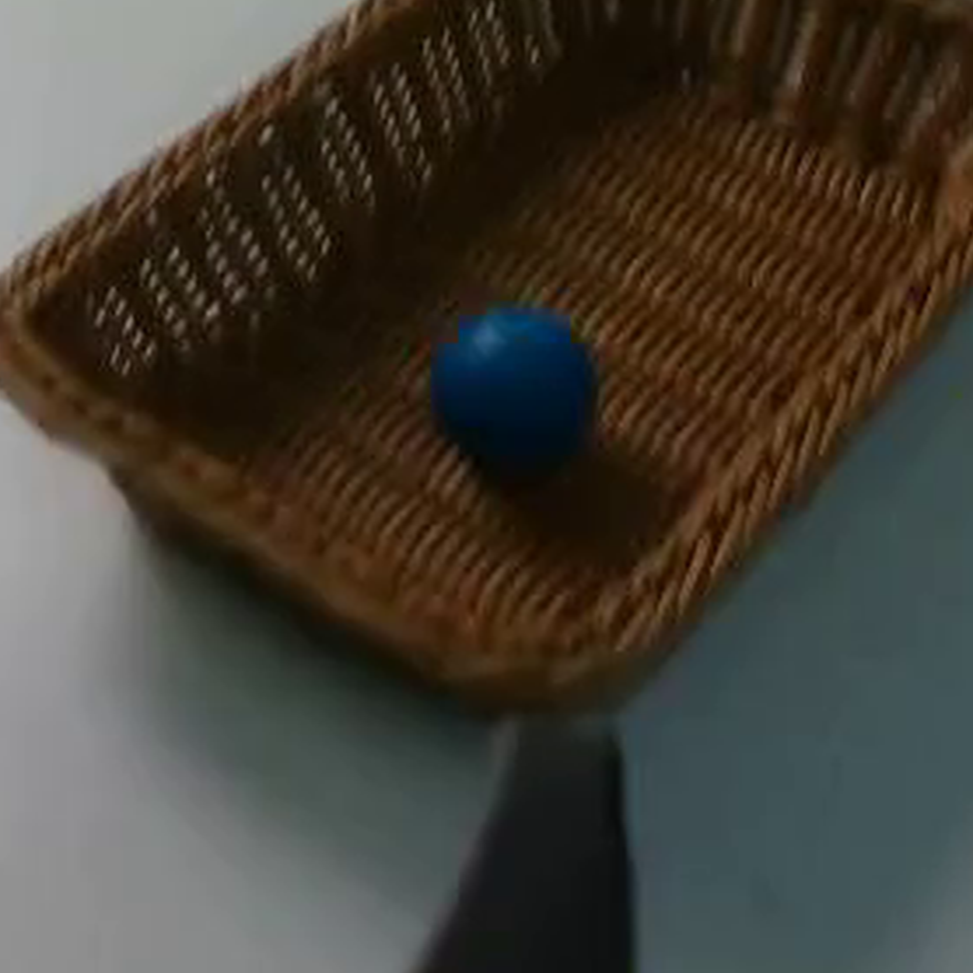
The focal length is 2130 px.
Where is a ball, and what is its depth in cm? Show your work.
Location: (512, 379)
Edge pixels: (512, 306), (512, 488)
Span in the image = 488 - 306 = 182 px
True span: about 4.7 cm
Distance = focal length * true span / span in the image = 2130 * 4.7 / 182 = 55.0 cm
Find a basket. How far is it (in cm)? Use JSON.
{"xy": [271, 89], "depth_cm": 58.9}
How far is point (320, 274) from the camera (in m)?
0.61
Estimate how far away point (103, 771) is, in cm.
49.7
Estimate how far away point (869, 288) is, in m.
0.62
